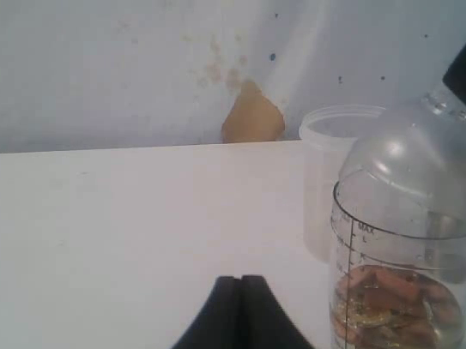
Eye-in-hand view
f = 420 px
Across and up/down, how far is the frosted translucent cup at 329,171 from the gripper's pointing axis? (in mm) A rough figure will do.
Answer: The gripper should go 84 millimetres right and 48 millimetres down.
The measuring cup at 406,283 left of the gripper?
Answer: No
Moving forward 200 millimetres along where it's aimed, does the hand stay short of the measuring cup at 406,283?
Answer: No
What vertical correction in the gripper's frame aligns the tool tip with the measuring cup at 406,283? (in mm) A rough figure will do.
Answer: In gripper coordinates, the vertical correction needed to align with the measuring cup at 406,283 is 63 millimetres down.
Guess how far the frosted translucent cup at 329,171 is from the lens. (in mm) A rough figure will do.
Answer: Roughly 377 millimetres.
